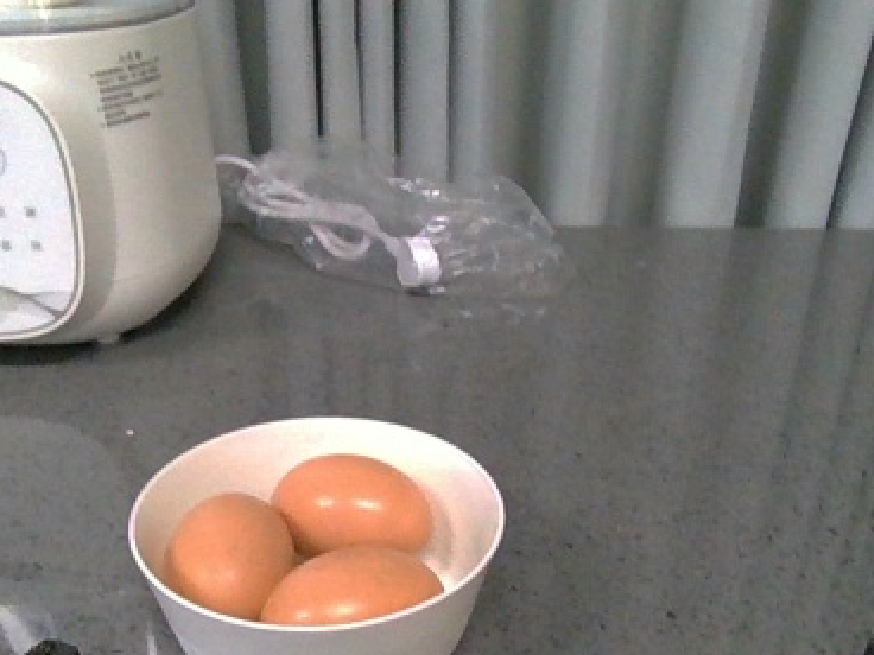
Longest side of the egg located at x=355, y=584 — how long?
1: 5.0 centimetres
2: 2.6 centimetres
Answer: 1: 5.0 centimetres
